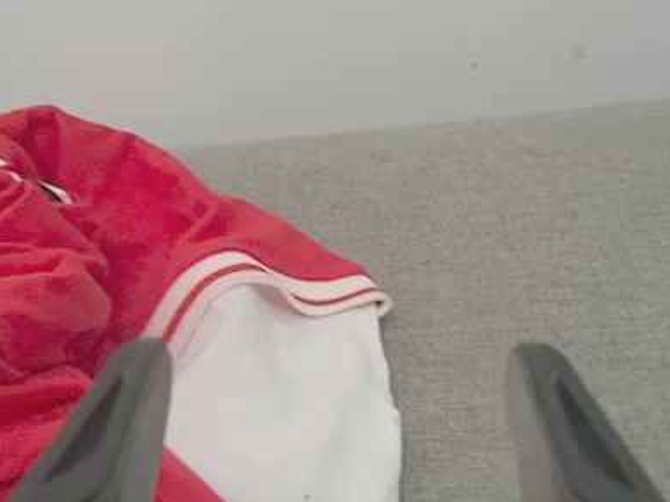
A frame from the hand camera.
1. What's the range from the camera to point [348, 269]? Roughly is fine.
Roughly 252 mm
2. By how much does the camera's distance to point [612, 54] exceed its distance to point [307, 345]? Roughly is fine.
Roughly 312 mm
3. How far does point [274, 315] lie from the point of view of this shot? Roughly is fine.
Roughly 226 mm
